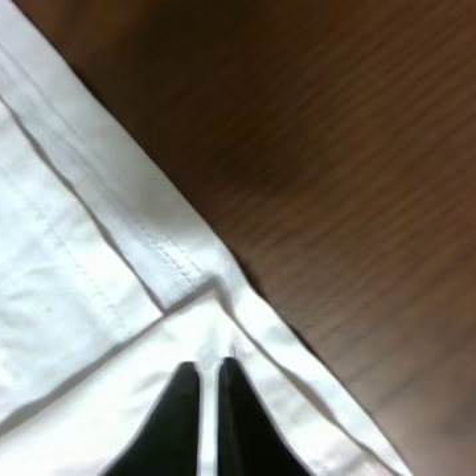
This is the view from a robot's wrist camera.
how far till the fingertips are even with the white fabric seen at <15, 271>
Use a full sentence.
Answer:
In the gripper's forward direction, the gap from the tips to the white fabric seen at <15, 271> measures 0.063 metres.
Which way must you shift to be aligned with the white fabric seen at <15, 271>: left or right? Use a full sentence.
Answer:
From the hand's current position, the white fabric seen at <15, 271> is to the left.
